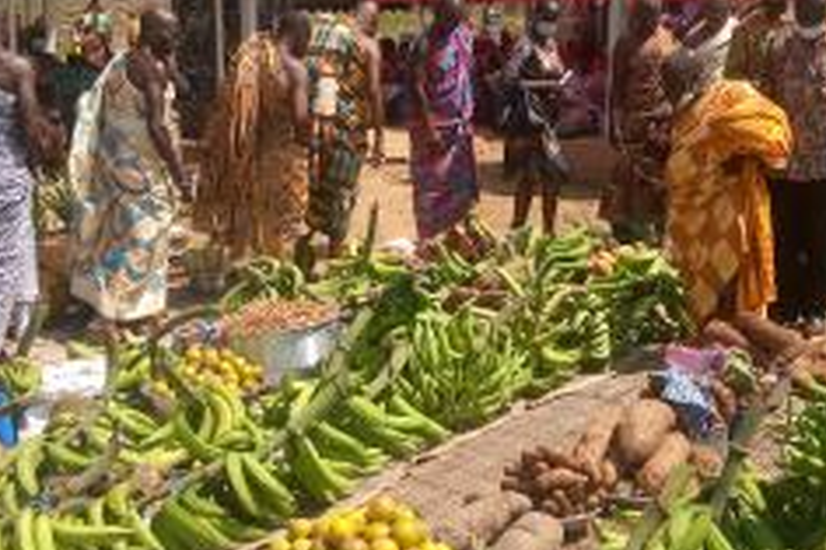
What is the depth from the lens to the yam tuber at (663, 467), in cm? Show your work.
Edges: (686, 436), (641, 491)
Physical size across the line of sight: about 24.1 cm
Apparent size = sqrt((686 - 641)^2 + (491 - 436)^2) = 71 px
Focal length: about 1420 px
Distance from the camera = focal length * physical size / apparent size = 1420 * 24.1 / 71 = 482.0 cm
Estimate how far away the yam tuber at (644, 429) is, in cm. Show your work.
Edges: (666, 403), (616, 459)
Physical size across the line of sight: about 26.2 cm
Apparent size = sqrt((666 - 616)^2 + (459 - 403)^2) = 75 px
Distance from the camera = focal length * physical size / apparent size = 1420 * 26.2 / 75 = 496.1 cm
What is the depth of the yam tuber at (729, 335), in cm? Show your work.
Edges: (700, 332), (751, 345)
Physical size across the line of sight: about 22.6 cm
Apparent size = sqrt((751 - 700)^2 + (345 - 332)^2) = 53 px
Distance from the camera = focal length * physical size / apparent size = 1420 * 22.6 / 53 = 605.5 cm
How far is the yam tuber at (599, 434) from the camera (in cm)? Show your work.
Edges: (607, 406), (587, 461)
Physical size across the line of sight: about 20.8 cm
Apparent size = sqrt((607 - 587)^2 + (461 - 406)^2) = 59 px
Distance from the camera = focal length * physical size / apparent size = 1420 * 20.8 / 59 = 500.6 cm
